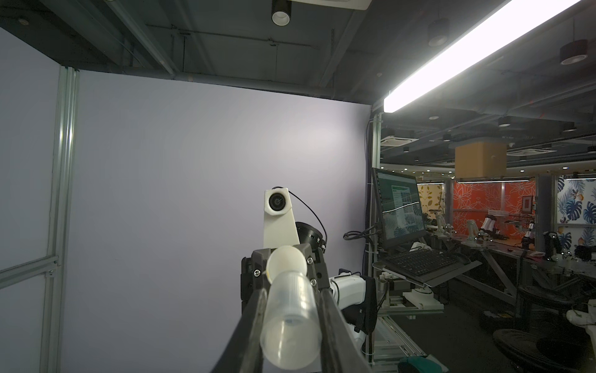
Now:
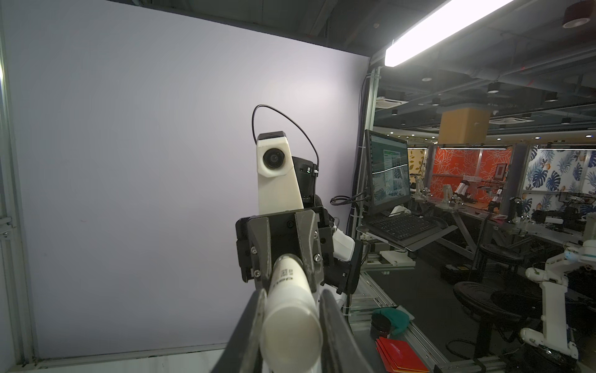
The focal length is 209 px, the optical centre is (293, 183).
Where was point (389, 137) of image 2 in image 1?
[396, 174]
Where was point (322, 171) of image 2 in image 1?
[335, 208]
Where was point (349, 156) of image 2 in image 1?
[360, 192]
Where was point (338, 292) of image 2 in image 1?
[356, 330]
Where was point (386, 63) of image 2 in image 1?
[385, 110]
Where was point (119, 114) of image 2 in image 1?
[156, 164]
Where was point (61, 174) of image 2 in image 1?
[103, 217]
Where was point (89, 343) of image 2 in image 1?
out of view
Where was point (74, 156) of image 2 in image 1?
[115, 201]
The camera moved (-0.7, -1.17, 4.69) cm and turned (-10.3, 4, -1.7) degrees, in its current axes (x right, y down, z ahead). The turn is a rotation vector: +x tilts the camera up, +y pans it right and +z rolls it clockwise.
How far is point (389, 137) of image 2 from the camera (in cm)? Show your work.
In image 1: (396, 174)
Lens distortion: small
With the camera's turn undone = (396, 174) rotated by (10.3, -4, 1.7) degrees = (381, 139)
Shift in x = 381 - 389 = -8 px, too small to triangulate
Depth: about 68.6 cm
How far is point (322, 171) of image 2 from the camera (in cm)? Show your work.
In image 1: (335, 208)
Lens distortion: small
With the camera's turn undone = (335, 208) rotated by (10.3, -4, 1.7) degrees = (320, 171)
Shift in x = 320 - 322 = -2 px, too small to triangulate
Depth: about 72.6 cm
